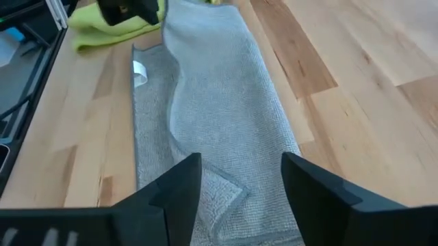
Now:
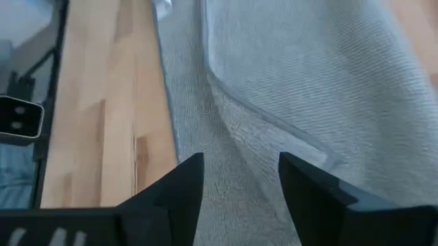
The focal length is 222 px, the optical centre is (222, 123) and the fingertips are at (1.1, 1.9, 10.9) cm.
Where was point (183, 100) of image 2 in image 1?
[147, 150]
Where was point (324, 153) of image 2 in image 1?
[240, 188]
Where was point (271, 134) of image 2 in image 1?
[208, 176]
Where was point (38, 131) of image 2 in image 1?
[0, 170]
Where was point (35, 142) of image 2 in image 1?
out of view
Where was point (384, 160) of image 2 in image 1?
[275, 193]
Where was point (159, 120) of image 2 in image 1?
[125, 165]
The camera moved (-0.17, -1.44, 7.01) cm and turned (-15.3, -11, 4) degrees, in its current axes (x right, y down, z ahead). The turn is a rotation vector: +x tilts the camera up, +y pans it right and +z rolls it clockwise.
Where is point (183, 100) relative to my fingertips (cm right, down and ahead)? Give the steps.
In image 1: (147, 150)
Lens distortion: small
Corrected for the turn = (147, 150) rotated by (15.3, 11, -4) degrees = (192, 94)
Parallax in x = 192 - 183 = 9 px, too small to triangulate
Estimated depth ≈ 18.9 cm
Right of the camera = (x - centre x) · depth / focal length = (183 - 222) · 18.9 / 222 = -3.3 cm
Down from the camera = (y - centre y) · depth / focal length = (100 - 123) · 18.9 / 222 = -2.0 cm
Offset = (right, down, depth) - fingertips = (-3.3, -2.0, 18.9) - (1.1, 1.9, 10.9) = (-4.4, -3.9, 8.0) cm
Between the fingers? no
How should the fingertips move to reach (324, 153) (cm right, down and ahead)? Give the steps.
In image 1: (240, 188)
Lens distortion: small
Corrected for the turn = (240, 188) rotated by (15.3, 11, -4) degrees = (285, 125)
Parallax in x = 285 - 324 = -39 px
Pixels from centre = 285 - 222 = 63 px
Depth = (focal length · move right - pixels from centre · move ahead) / parallax = (222 · (-0.17) - 63 · 7.01) / (-39) = (-37.74 - 441.63) / (-39) = -479.37 / (-39) = 12.3 cm
Right of the camera = (x - centre x) · depth / focal length = (324 - 222) · 12.3 / 222 = 5.7 cm
Down from the camera = (y - centre y) · depth / focal length = (153 - 123) · 12.3 / 222 = 1.7 cm
Offset = (right, down, depth) - fingertips = (5.7, 1.7, 12.3) - (1.1, 1.9, 10.9) = (4.6, -0.2, 1.4) cm
Between the fingers? maybe
